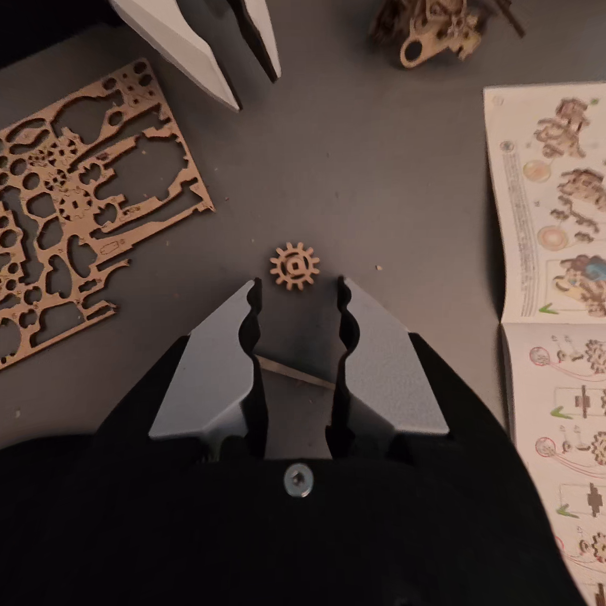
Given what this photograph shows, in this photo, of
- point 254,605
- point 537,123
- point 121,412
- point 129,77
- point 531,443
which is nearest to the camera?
point 254,605

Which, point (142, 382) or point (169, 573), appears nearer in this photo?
point (169, 573)

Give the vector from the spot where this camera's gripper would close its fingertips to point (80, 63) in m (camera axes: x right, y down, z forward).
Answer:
(-0.166, -0.167, 0.038)

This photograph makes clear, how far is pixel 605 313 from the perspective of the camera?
0.138 meters

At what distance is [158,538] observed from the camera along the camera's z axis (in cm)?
4.3

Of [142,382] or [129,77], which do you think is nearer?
[142,382]

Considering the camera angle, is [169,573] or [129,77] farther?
[129,77]

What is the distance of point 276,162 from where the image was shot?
0.170 metres

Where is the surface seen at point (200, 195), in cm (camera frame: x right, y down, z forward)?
(-6.6, -6.9, 16.3)

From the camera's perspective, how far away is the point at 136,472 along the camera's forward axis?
5.5 cm

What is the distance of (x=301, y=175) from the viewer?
168mm

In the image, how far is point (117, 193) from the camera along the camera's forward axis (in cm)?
17.4

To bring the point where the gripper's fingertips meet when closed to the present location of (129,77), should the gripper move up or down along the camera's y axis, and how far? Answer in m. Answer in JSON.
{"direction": "up", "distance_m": 0.148}

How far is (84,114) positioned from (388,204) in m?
0.227

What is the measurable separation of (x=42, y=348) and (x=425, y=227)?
251 millimetres

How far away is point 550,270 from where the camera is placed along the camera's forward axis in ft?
0.459

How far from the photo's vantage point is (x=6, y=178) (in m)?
0.183

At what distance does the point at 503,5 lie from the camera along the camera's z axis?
134 millimetres

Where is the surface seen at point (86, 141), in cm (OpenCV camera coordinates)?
(-15.4, -11.5, 18.1)

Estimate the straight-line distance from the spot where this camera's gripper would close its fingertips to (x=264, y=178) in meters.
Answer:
0.075

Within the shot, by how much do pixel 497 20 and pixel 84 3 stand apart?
29.5 cm

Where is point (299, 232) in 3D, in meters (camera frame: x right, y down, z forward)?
(-0.002, -0.045, 0.162)

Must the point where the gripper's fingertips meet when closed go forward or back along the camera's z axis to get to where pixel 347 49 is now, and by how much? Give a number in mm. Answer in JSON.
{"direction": "forward", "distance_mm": 24}

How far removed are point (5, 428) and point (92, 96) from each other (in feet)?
0.755

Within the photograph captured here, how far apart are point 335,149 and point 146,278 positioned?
0.492 ft

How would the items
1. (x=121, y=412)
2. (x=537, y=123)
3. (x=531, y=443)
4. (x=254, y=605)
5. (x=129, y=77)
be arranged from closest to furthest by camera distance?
(x=254, y=605) < (x=121, y=412) < (x=531, y=443) < (x=537, y=123) < (x=129, y=77)
